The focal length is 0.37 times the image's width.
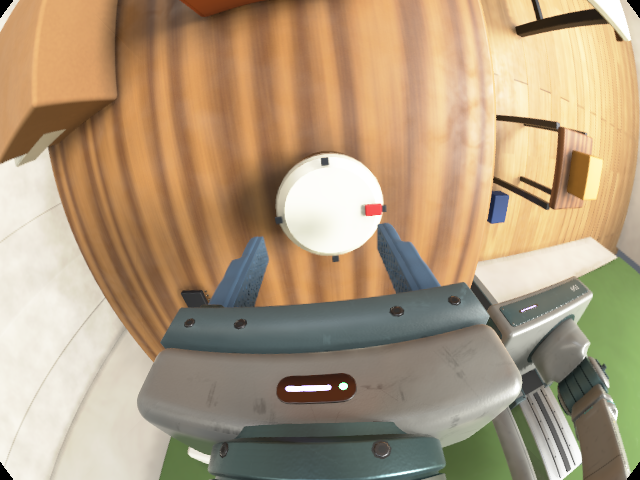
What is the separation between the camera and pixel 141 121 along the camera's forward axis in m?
0.20

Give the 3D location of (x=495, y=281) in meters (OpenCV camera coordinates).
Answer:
(1.037, 0.245, 1.102)

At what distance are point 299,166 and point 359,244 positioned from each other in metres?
0.09

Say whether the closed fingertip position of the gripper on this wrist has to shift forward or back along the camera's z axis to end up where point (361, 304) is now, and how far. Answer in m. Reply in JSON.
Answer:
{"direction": "back", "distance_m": 0.090}

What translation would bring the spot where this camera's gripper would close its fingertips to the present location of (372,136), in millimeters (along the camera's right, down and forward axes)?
(52, -106, 54)

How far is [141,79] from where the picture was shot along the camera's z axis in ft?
0.56

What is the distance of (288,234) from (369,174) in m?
0.09

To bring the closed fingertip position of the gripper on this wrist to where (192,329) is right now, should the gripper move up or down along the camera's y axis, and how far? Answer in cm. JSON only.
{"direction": "down", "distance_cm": 2.9}

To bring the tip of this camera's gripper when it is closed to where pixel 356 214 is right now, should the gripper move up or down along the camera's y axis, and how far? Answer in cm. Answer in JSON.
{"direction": "up", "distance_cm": 2.3}

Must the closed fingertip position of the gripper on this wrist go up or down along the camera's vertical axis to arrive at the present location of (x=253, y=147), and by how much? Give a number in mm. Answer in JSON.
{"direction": "up", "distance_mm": 97}

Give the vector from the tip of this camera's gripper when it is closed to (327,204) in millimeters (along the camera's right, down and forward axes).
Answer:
(5, -30, 24)

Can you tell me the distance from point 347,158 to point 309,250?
87 millimetres

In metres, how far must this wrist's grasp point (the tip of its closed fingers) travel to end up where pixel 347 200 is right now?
0.04

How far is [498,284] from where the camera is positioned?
107.4 cm

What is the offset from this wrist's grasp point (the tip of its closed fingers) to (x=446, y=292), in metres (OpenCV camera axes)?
(0.043, 0.016, -0.092)

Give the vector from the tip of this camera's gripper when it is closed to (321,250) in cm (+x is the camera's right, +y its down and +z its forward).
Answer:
(0.1, 0.8, 4.3)

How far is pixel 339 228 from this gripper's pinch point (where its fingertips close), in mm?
39

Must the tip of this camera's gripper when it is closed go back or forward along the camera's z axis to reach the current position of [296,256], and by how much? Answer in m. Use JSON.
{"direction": "forward", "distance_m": 0.119}

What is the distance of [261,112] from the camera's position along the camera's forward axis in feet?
0.67

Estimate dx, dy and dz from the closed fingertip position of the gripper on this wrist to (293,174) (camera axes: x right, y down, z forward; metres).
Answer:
(-0.022, -0.054, 0.017)
